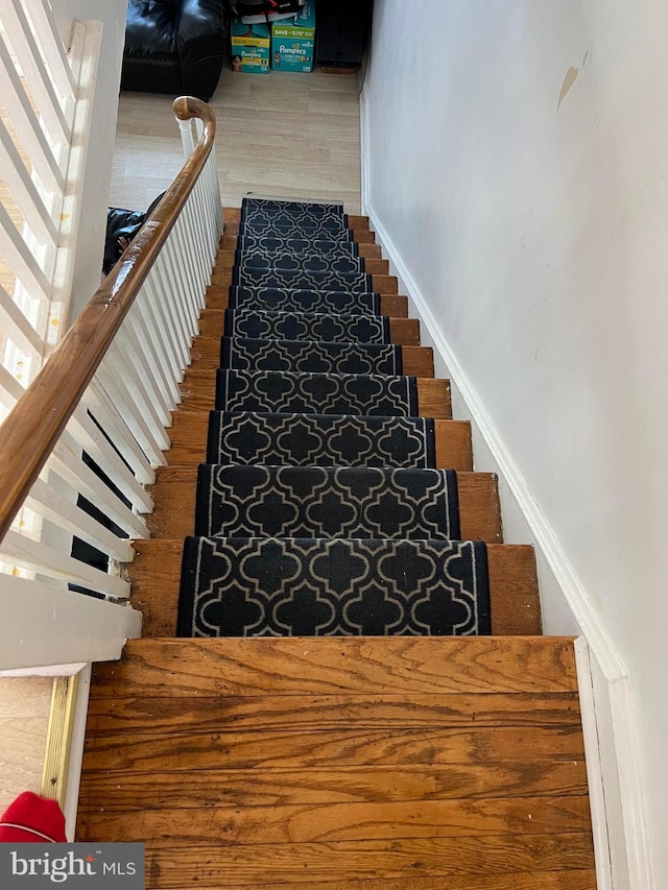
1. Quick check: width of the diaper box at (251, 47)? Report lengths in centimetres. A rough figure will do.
~24 centimetres.
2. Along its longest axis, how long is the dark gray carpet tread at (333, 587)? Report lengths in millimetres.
~647 millimetres.
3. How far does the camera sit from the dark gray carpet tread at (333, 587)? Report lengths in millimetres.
~1541 millimetres.
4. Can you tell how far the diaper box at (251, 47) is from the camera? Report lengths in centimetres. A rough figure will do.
~466 centimetres.
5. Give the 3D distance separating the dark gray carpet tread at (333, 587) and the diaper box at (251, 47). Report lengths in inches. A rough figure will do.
~168 inches.
